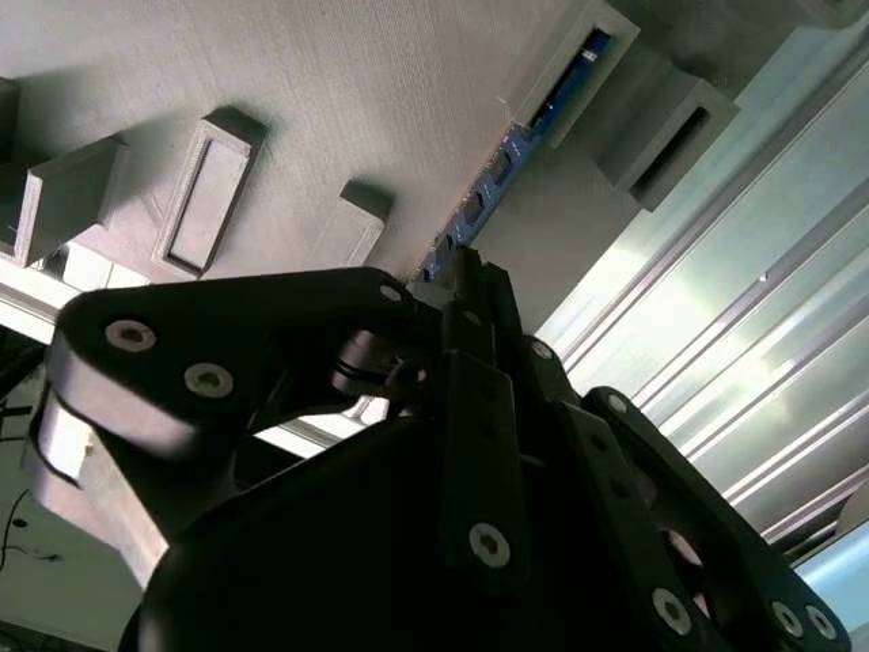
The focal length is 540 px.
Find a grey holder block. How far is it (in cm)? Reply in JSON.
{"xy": [227, 139], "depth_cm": 16.4}
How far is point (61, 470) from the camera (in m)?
0.081
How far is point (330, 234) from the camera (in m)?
0.181
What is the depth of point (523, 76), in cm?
15.8
